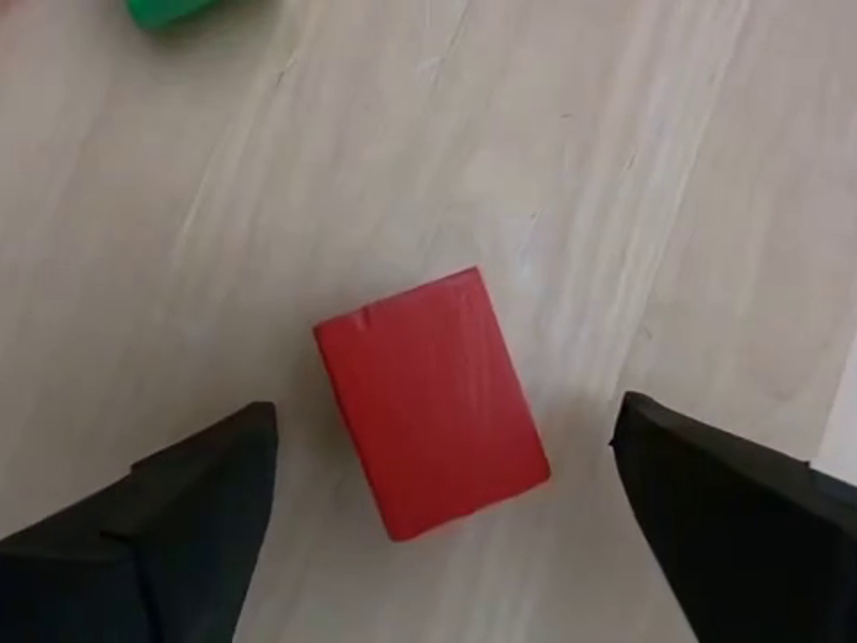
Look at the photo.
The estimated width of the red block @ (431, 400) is 3 centimetres.
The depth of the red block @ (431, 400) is 9 centimetres.
